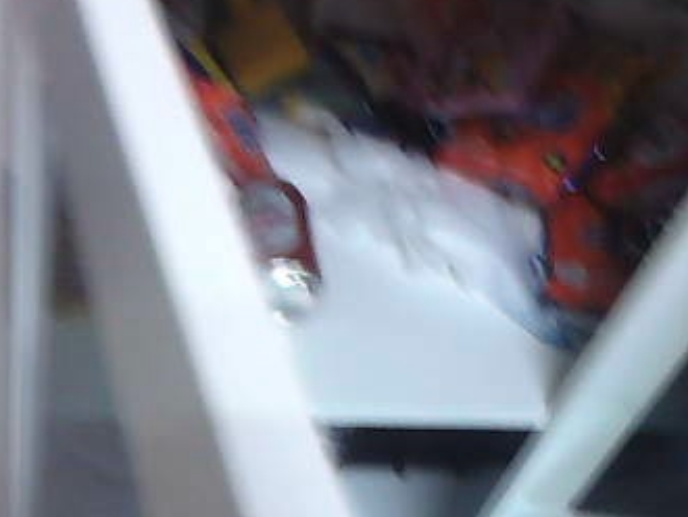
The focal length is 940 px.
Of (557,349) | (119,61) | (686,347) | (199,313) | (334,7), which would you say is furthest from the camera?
(334,7)

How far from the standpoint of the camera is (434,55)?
0.966 m

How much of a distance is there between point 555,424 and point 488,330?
0.105 metres

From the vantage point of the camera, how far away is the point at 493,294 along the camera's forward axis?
0.803 meters

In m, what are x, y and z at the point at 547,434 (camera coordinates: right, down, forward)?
(0.159, 0.138, 0.722)

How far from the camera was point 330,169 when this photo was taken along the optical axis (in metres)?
0.865

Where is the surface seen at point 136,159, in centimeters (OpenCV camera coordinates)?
(-4.2, -2.0, 20.0)

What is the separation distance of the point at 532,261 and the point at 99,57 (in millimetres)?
633

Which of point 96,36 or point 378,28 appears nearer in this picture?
point 96,36

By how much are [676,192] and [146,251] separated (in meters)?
0.700

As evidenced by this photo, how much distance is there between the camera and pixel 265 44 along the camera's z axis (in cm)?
89.1

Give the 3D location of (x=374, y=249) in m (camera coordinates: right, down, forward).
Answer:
(0.026, -0.008, 0.817)

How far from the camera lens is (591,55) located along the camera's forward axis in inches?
36.20

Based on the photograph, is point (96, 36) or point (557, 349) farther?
point (557, 349)

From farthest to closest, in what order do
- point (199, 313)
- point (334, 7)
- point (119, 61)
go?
point (334, 7) > point (119, 61) > point (199, 313)

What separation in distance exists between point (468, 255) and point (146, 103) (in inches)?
24.04

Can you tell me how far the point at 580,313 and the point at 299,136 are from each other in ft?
1.004

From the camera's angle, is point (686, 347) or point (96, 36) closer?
point (96, 36)

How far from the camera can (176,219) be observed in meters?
0.188

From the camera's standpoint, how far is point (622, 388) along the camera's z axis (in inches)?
27.07

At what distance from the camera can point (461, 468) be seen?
3.928ft

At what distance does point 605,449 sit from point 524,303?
140 mm

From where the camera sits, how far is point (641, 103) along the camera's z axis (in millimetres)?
886
